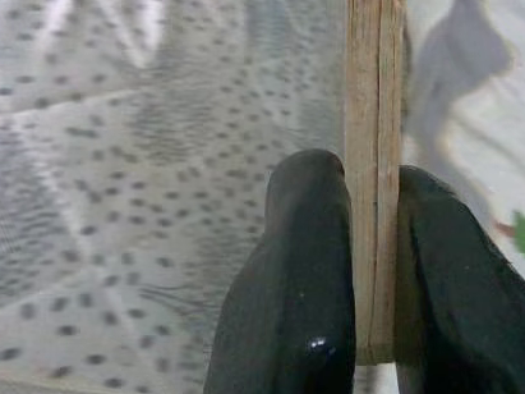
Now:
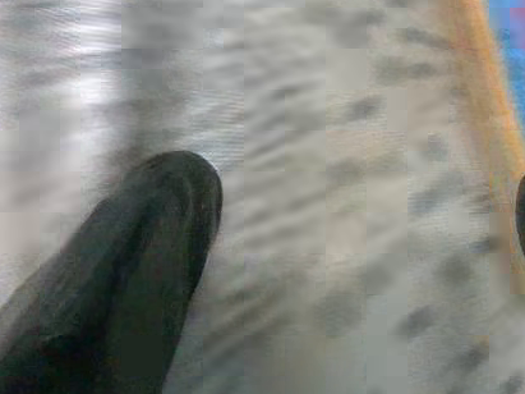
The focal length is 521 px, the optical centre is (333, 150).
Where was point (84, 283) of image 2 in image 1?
on the gripper
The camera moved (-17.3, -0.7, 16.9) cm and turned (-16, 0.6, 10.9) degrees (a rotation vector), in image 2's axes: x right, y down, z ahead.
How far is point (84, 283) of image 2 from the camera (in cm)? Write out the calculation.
Match in image 1: it moves with the camera, so can't triangulate
Estimated depth ≈ 6.1 cm
